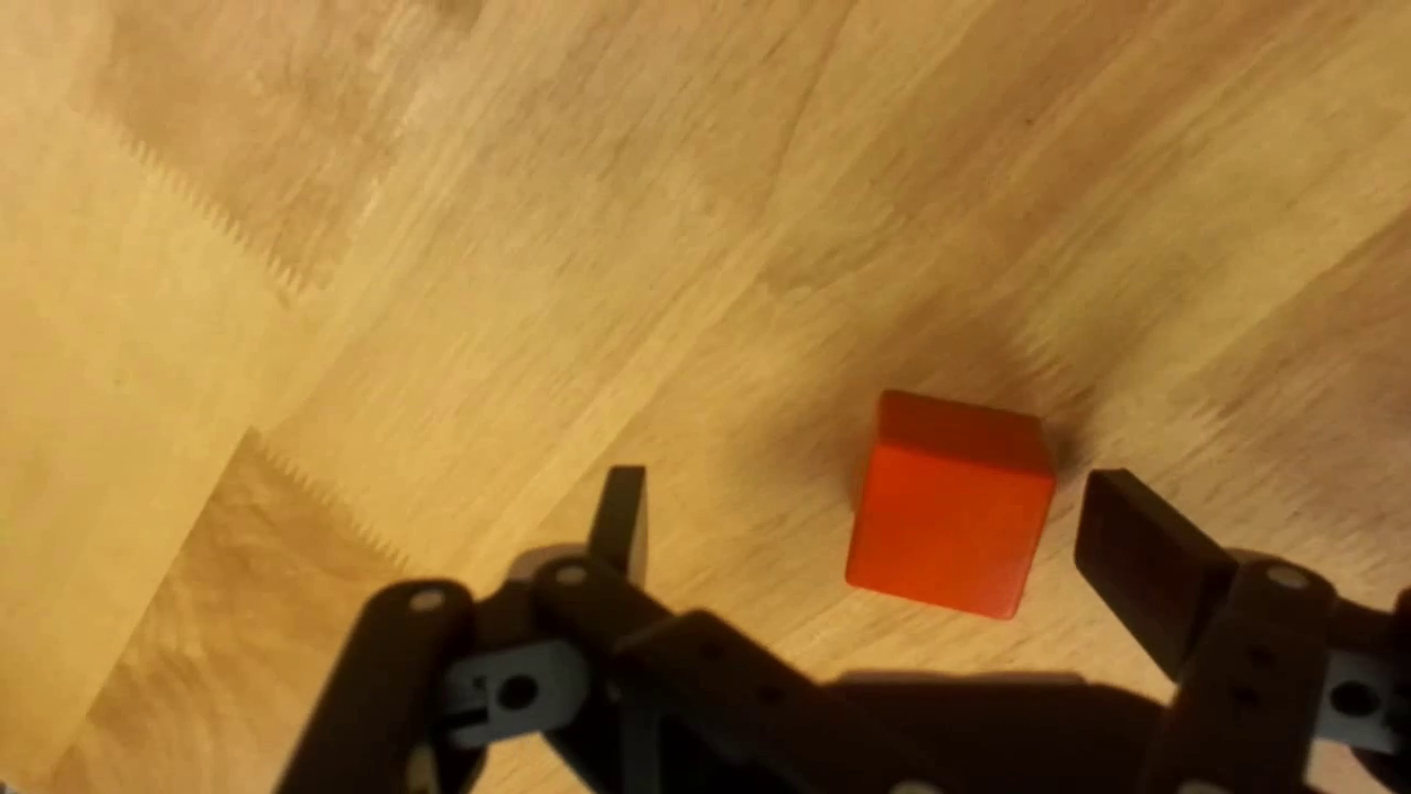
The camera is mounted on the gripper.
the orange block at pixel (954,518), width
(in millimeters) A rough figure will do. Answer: 33 millimetres
